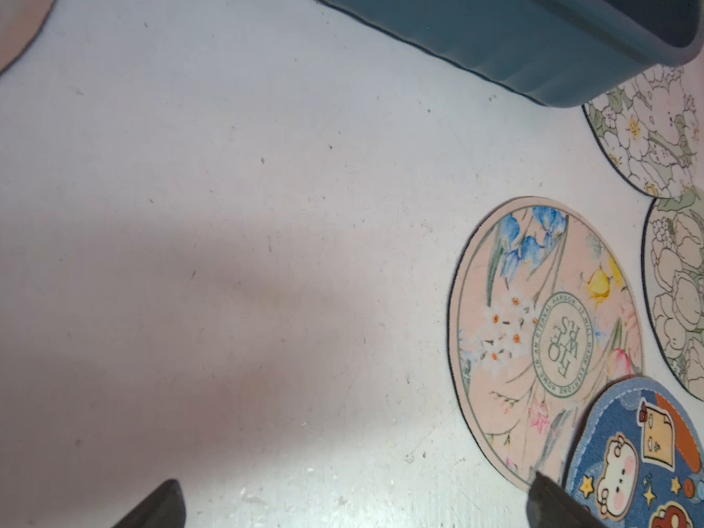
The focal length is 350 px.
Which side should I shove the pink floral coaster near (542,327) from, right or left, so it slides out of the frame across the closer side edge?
left

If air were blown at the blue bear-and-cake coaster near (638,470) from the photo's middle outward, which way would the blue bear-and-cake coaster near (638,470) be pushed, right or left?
right

